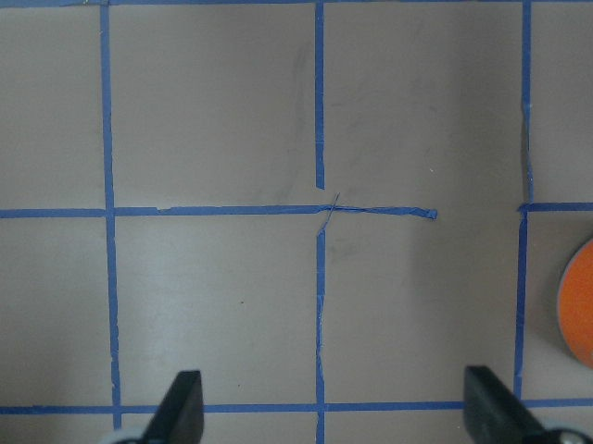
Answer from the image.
Pixel (205, 98): less than 10 inches from camera? Reply YES or NO. NO
I'd like the distance from the camera to pixel (279, 308). Pixel (279, 308) sits 20.0 inches from the camera.
Checking: how far is pixel (73, 237) from my camera right now? The z-distance from the camera to pixel (73, 237) is 19.7 inches.
How much distance separates the camera from pixel (6, 344)? In this image, the depth of pixel (6, 344) is roughly 20.0 inches.
